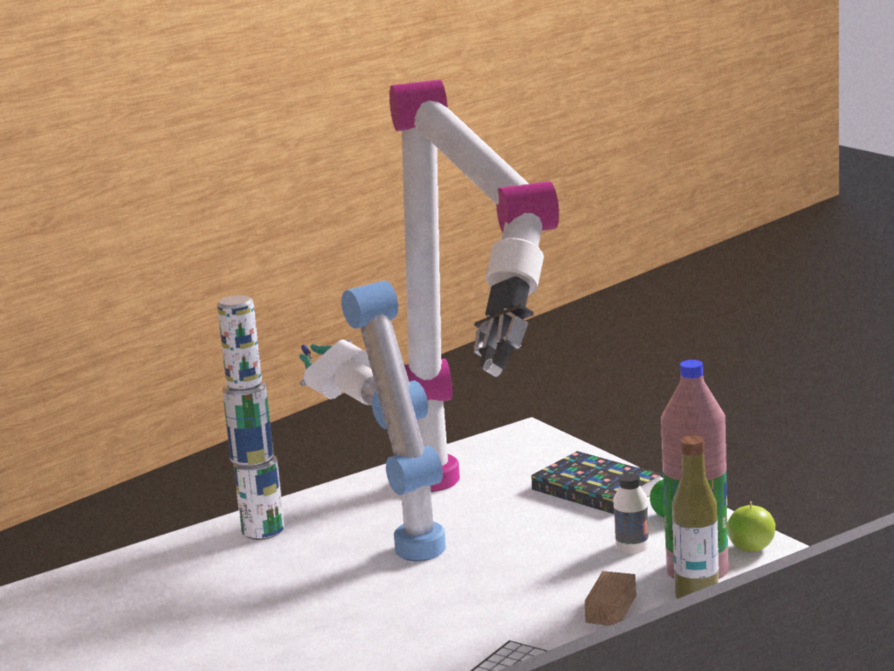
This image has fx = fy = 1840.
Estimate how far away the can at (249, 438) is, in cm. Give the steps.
Real span: about 12.0 cm
Edges: (244, 390), (252, 466)
Span in the image = sqrt((252 - 244)^2 + (466 - 390)^2) = 76 px
Depth = focal length * real span / span in the image = 1840 * 12.0 / 76 = 290.5 cm
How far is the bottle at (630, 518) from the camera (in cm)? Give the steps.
Real span: about 11.9 cm
Edges: (629, 473), (632, 553)
Span in the image = sqrt((632 - 629)^2 + (553 - 473)^2) = 80 px
Depth = focal length * real span / span in the image = 1840 * 11.9 / 80 = 273.7 cm
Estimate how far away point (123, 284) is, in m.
5.232
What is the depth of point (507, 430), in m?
3.152
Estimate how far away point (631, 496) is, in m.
2.647
